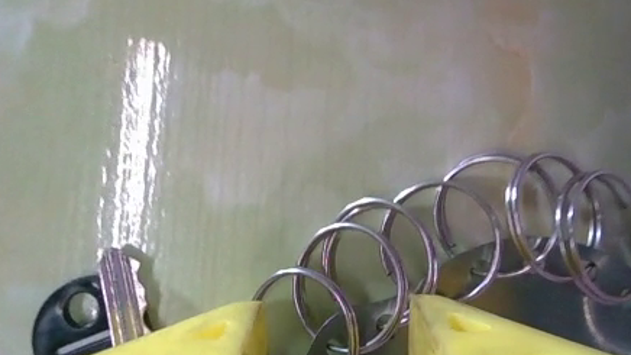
- the silver key left-right relation to gripper: Left
- end effector approach distance the silver key: 0.7 inches
